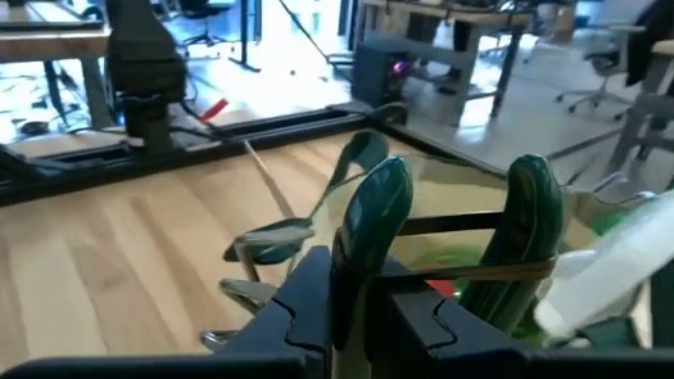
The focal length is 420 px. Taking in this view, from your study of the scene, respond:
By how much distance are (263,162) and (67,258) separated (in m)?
0.275

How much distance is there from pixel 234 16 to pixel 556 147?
331.2cm

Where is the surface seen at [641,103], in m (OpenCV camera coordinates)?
(1.841, -0.520, 2.614)

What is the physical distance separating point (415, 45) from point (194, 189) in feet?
10.963

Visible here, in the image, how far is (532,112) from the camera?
156.88 inches

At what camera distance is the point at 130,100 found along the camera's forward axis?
0.479 meters

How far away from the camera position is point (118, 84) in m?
0.455

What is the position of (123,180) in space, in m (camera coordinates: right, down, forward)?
(-0.258, -0.011, 0.490)

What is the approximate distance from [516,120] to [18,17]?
3.529 meters

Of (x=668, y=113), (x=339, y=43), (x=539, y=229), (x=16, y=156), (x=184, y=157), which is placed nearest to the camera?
(x=539, y=229)

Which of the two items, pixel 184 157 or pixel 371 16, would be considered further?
pixel 371 16

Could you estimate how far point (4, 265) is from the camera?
1.123 ft

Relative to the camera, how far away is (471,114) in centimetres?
373.6

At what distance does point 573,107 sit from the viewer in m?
4.151

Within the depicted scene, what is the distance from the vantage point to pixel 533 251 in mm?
97

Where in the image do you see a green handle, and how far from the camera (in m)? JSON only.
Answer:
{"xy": [371, 220], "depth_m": 0.087}

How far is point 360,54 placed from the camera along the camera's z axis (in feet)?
12.056

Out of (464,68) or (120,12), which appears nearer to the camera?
(120,12)
